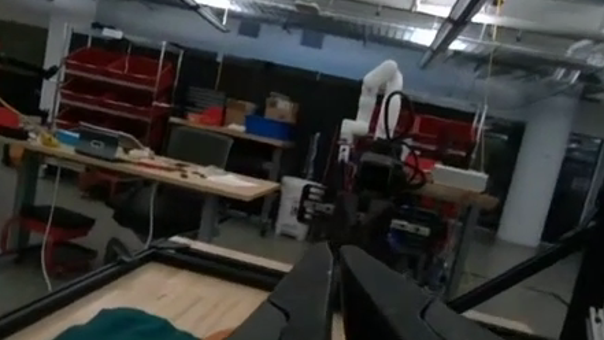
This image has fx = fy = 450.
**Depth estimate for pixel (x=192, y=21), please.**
Looks like 205.1 inches.

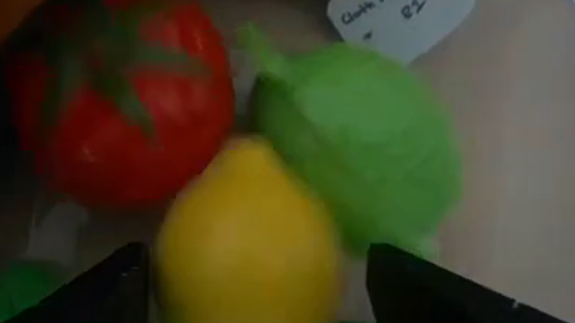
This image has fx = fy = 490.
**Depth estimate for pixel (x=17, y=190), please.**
Looks like 5.1 inches.

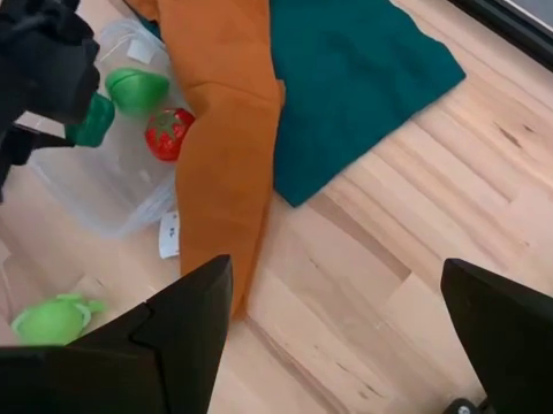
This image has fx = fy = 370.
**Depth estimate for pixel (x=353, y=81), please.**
Looks like 15.4 inches.

